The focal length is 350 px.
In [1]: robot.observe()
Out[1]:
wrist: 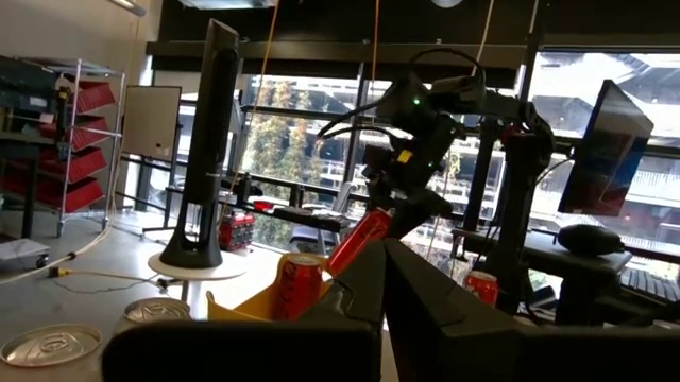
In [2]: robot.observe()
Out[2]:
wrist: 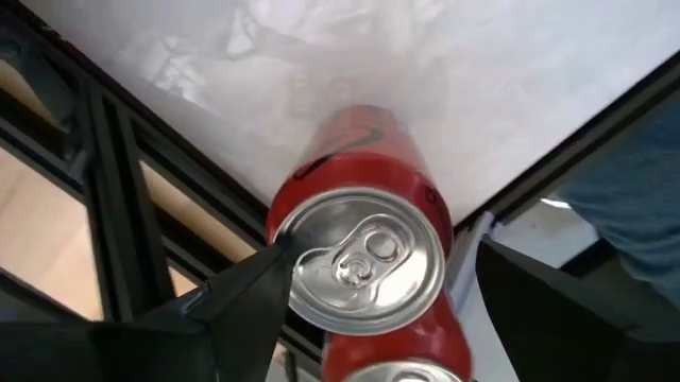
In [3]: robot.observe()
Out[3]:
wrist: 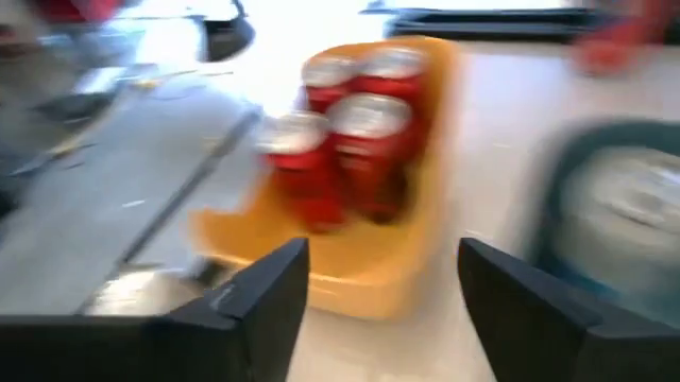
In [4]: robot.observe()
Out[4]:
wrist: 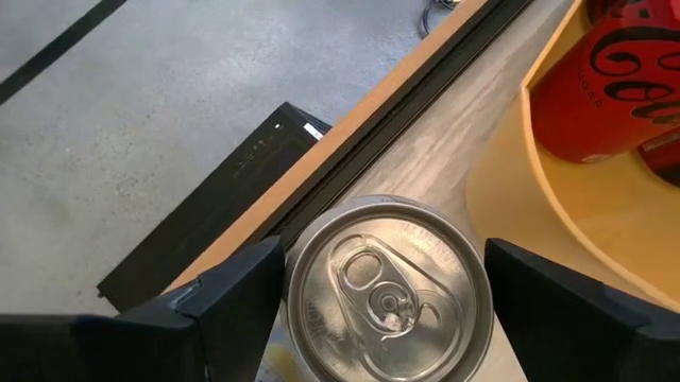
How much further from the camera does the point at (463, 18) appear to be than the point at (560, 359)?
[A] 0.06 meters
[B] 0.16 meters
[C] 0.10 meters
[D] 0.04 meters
[B] 0.16 meters

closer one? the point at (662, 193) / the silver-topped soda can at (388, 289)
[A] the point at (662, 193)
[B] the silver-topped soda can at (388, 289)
[B] the silver-topped soda can at (388, 289)

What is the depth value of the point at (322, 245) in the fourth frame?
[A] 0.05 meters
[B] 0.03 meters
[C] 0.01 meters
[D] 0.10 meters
[D] 0.10 meters

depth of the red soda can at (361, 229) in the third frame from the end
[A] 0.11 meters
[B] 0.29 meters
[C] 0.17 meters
[A] 0.11 meters

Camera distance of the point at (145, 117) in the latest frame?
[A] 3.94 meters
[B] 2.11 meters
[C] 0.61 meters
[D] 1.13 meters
[D] 1.13 meters

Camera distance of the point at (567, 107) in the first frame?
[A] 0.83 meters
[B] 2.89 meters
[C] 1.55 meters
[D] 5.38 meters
[B] 2.89 meters

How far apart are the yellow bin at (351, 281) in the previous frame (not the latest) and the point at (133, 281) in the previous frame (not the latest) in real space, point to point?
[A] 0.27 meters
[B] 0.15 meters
[B] 0.15 meters

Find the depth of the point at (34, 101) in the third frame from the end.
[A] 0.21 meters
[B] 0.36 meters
[A] 0.21 meters

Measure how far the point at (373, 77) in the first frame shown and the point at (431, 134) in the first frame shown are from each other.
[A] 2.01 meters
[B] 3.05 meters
[B] 3.05 meters

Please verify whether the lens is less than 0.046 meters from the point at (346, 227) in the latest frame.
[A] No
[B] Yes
[A] No

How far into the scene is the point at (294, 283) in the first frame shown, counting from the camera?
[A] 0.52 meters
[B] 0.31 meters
[A] 0.52 meters

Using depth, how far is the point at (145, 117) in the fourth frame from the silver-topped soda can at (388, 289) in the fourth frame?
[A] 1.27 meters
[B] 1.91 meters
[A] 1.27 meters

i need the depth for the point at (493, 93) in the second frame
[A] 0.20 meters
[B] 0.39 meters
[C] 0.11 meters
[A] 0.20 meters

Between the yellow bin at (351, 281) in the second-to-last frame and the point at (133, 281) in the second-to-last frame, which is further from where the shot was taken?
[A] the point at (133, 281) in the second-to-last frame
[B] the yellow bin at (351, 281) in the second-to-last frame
[A] the point at (133, 281) in the second-to-last frame

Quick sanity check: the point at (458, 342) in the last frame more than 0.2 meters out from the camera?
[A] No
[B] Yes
[A] No

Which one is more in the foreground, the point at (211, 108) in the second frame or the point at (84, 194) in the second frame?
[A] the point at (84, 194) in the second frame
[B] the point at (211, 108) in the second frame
[A] the point at (84, 194) in the second frame

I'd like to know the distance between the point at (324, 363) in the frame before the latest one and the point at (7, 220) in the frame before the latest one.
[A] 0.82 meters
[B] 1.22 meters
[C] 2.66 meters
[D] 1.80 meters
[C] 2.66 meters

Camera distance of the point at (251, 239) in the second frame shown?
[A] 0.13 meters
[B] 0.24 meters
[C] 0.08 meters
[B] 0.24 meters

